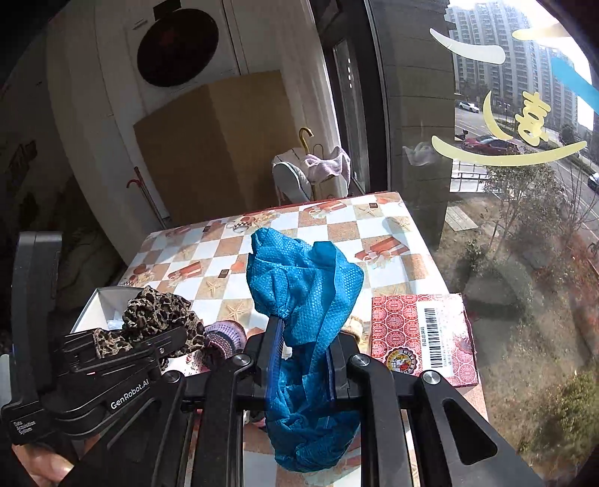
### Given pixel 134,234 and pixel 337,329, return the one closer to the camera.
pixel 337,329

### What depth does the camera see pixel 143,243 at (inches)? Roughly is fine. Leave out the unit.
25

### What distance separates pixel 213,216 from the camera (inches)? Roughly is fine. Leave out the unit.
49

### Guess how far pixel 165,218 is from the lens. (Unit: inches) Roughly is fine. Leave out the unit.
53

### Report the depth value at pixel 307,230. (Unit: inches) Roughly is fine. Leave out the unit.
20

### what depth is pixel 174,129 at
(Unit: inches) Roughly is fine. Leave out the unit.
35

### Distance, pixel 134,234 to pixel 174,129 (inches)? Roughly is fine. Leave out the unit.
27

